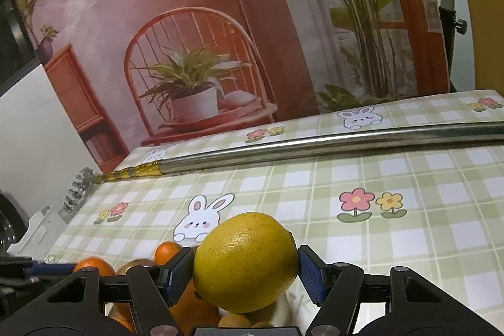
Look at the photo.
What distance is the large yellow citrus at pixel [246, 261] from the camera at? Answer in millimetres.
120 millimetres
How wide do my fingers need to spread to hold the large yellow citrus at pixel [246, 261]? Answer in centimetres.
4.6 centimetres
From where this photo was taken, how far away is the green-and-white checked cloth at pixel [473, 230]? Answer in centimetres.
20.3 centimetres
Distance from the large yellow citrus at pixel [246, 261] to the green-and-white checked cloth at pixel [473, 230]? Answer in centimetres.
24.1 centimetres
